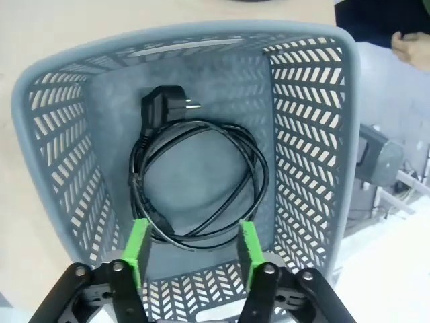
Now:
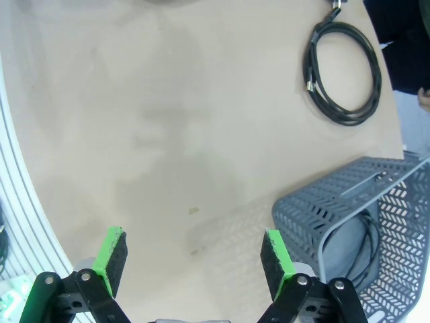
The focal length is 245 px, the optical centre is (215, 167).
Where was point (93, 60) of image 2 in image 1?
out of view
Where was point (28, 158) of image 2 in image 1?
out of view
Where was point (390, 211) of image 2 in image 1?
[289, 143]
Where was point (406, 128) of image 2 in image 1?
[383, 110]
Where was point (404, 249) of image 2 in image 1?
[306, 212]
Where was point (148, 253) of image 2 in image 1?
out of view
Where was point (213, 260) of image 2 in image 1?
[14, 142]
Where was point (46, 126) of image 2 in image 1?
out of view
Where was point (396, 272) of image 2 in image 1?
[294, 248]
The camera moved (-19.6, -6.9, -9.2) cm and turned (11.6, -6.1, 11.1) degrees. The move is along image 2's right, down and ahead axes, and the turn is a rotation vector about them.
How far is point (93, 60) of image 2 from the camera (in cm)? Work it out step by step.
Same point in image 1: out of view, so can't triangulate
Depth: about 25.0 cm
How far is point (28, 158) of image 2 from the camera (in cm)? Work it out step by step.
Same point in image 1: out of view, so can't triangulate
Depth: about 24.7 cm
